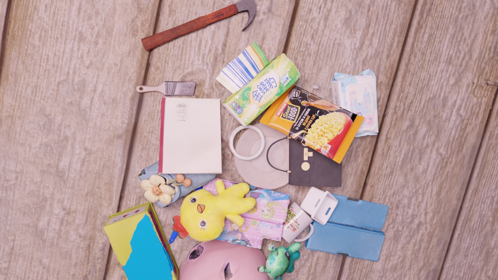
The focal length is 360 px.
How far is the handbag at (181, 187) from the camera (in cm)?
89.9
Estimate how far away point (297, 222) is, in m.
0.955
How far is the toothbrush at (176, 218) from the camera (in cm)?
97.1
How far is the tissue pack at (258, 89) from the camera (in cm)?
89.9
